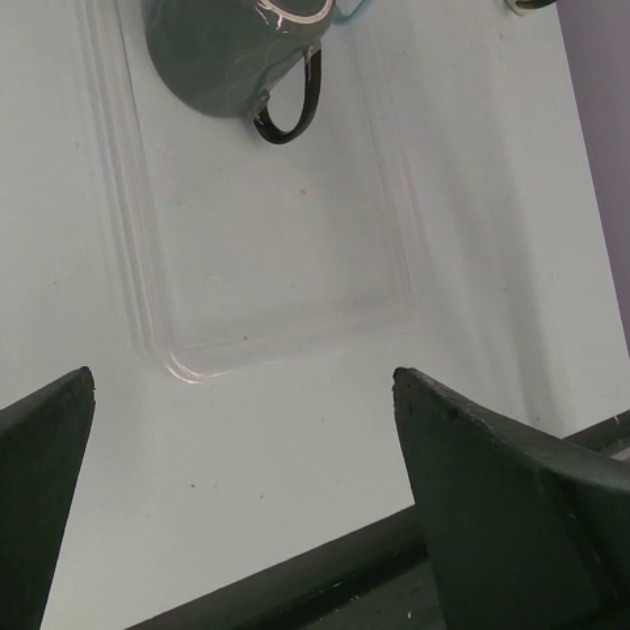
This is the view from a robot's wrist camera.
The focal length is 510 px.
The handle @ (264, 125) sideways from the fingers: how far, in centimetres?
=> 1.4 cm to the right
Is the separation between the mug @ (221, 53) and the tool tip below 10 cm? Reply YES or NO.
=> NO
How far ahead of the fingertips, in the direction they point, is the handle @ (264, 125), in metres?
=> 0.239 m
